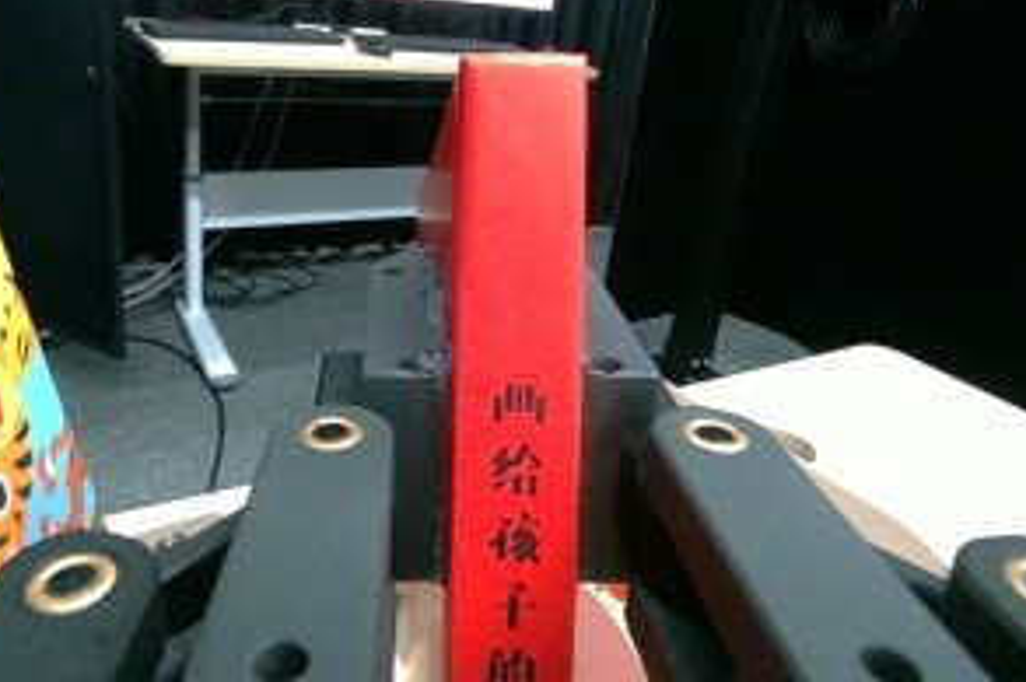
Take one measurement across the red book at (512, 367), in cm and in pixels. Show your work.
Real span ≈ 1.3 cm
Opposite edges: (449, 367), (583, 367)
Span in pixels = 583 - 449 = 134 px
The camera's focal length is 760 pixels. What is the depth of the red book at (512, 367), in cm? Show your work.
Distance = focal length × real span / span in pixels = 760 × 1.3 / 134 = 7.4 cm
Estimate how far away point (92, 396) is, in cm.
166.4
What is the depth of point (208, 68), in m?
1.454
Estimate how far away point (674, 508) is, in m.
0.066
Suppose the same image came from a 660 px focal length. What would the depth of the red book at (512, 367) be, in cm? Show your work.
Distance = focal length × real span / span in pixels = 660 × 1.3 / 134 = 6.4 cm
